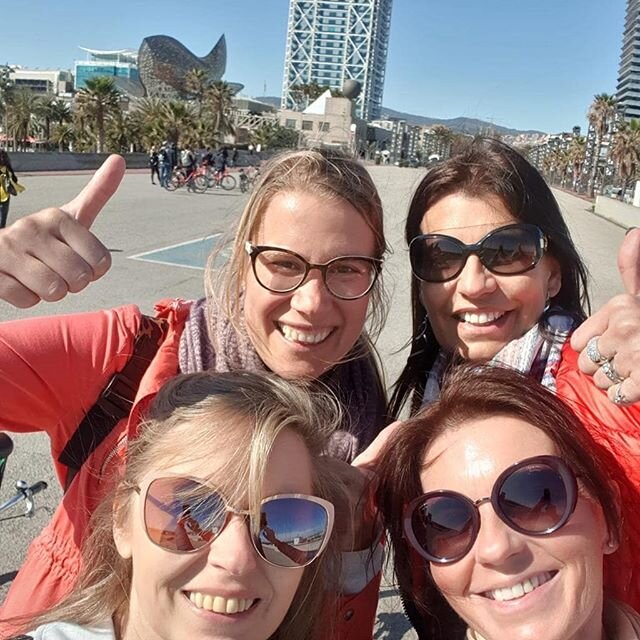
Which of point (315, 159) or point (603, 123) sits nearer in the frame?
point (315, 159)

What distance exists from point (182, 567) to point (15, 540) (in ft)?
8.02

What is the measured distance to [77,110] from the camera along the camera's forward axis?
49.1m

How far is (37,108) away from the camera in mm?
62781

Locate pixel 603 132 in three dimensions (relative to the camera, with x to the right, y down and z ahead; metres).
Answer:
(24.65, -16.31, 59.19)

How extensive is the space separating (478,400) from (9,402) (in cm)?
115

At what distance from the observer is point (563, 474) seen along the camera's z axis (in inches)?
59.1

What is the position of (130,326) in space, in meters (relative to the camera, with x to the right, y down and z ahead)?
(-0.51, 0.02, 1.83)

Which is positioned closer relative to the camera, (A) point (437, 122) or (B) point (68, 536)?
(B) point (68, 536)

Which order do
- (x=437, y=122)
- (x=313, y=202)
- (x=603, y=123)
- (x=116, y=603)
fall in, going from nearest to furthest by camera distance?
1. (x=116, y=603)
2. (x=313, y=202)
3. (x=437, y=122)
4. (x=603, y=123)

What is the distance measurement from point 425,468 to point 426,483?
4 centimetres

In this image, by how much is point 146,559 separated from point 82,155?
1228 inches

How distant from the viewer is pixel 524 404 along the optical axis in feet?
5.27

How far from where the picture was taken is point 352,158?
229 cm

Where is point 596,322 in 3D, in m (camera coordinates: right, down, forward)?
(0.66, 0.01, 1.62)

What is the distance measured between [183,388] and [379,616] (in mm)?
2051

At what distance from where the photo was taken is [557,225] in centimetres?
221

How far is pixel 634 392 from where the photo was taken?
152cm

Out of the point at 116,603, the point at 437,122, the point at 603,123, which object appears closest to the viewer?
the point at 116,603

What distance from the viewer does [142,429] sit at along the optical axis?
167 centimetres

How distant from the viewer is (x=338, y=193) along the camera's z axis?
198 centimetres

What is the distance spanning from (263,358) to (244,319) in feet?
0.43
